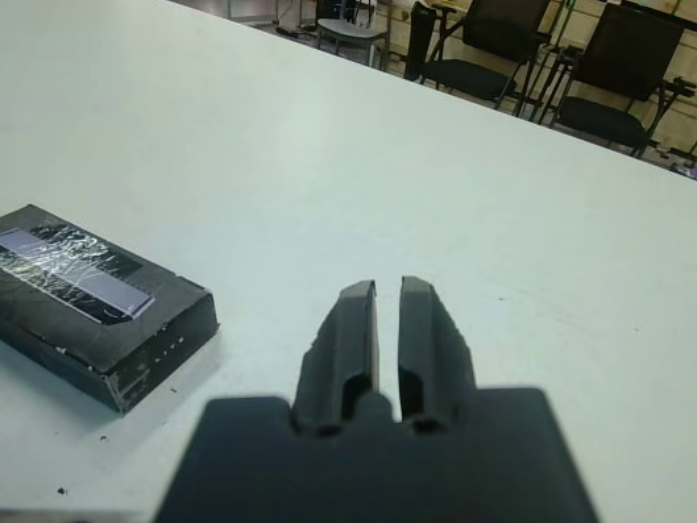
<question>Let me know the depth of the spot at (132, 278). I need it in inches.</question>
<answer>7.1</answer>
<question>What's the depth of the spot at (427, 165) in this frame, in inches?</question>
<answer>15.9</answer>
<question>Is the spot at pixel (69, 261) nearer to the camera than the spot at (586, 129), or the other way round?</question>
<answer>spot at pixel (69, 261)</answer>
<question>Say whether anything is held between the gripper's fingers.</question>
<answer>No, there is nothing between the gripper's fingers.</answer>
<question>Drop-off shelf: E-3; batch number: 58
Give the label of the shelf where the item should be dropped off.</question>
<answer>E-3</answer>
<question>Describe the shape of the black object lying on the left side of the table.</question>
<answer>It is a flat rectangular block.</answer>
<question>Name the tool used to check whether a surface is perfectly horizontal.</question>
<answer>A spirit level</answer>
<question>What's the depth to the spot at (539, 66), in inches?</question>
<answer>81.6</answer>
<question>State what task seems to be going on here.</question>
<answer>A gripper seems to be getting ready to pick up the black box-like object on the table.</answer>
